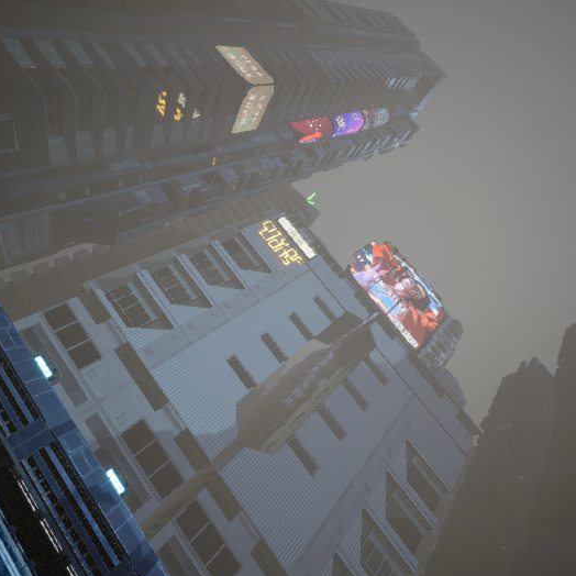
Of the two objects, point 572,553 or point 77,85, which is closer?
point 77,85

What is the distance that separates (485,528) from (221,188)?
6240 cm

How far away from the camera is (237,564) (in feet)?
119

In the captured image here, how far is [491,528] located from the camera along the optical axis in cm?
4983

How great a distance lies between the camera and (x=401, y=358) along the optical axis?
193ft

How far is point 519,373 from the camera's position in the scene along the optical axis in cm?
7228

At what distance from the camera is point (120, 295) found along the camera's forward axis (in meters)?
44.5

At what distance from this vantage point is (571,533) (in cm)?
4268

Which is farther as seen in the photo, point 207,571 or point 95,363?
point 95,363

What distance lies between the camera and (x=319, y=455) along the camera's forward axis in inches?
1768

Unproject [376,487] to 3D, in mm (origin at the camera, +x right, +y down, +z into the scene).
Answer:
(11372, 25409, 46124)

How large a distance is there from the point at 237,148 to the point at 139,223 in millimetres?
19436

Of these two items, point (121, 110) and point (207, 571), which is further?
point (121, 110)

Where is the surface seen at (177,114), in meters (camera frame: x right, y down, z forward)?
(-14.47, -22.81, 45.38)

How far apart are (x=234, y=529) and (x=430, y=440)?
31.1 m

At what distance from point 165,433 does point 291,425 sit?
18.6 metres

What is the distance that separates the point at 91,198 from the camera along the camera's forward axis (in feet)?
140

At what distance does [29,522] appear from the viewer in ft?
41.9

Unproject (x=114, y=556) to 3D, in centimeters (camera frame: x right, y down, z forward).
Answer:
(-613, 949, 1308)

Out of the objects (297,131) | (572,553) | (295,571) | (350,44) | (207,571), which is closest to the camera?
(207,571)

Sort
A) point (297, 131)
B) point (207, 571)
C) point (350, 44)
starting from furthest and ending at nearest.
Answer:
point (350, 44)
point (297, 131)
point (207, 571)

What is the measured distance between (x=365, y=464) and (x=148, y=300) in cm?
3531

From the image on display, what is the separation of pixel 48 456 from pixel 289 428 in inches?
1581
